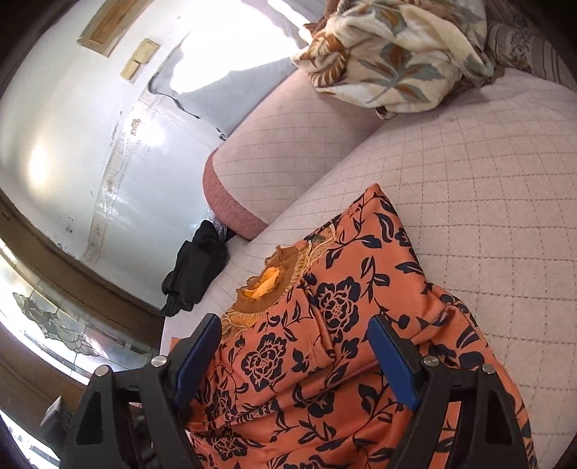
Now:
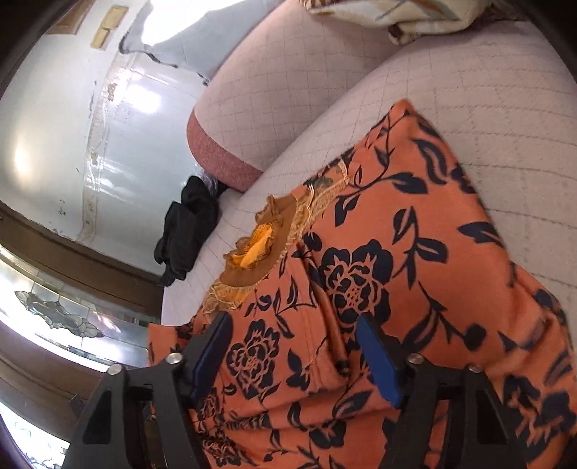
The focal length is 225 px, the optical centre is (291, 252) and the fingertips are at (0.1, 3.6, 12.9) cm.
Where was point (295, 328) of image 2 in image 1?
[298, 334]
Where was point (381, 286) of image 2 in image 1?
[353, 304]
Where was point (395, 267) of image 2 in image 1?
[361, 292]
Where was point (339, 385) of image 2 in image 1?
[328, 364]
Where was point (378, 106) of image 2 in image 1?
[361, 181]
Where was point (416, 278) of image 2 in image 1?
[373, 296]
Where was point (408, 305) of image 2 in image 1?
[368, 311]
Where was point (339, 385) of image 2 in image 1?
[328, 363]
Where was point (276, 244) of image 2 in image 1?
[283, 281]
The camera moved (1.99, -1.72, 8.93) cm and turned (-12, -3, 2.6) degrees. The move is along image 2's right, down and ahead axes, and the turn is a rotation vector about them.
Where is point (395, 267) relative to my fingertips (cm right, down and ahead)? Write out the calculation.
Same point in image 1: (361, 292)
Lens distortion: too large to triangulate
Depth: about 13.1 cm
Right of the camera: about 6.5 cm
Down from the camera: about 1.0 cm
From the fingertips = (right, down, depth) - fingertips = (6.5, 1.0, 13.1) - (0.1, 3.6, 12.9) = (6.4, -2.6, 0.2) cm
Between the fingers? no
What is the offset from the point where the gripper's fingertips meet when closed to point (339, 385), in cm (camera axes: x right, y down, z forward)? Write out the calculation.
Same point in image 1: (328, 364)
Lens distortion: significant, but it mostly cancels in the depth
With the camera's turn undone = (328, 364) rotated by (12, 3, -2.6) degrees = (341, 309)
Parallax in y = 309 - 385 = -76 px
Pixels from centre = 309 - 252 = 57 px
Depth = (focal length * move down - pixels from centre * move ahead) / parallax = (225 * (-1.72) - 57 * 8.93) / (-76) = (-387 - 509.01) / (-76) = -896.01 / (-76) = 11.8 cm
Right of the camera: about 2.9 cm
Down from the camera: about 8.1 cm
From the fingertips = (right, down, depth) - fingertips = (2.9, 8.1, 11.8) - (0.1, 3.6, 12.9) = (2.8, 4.5, -1.1) cm
Between the fingers? no
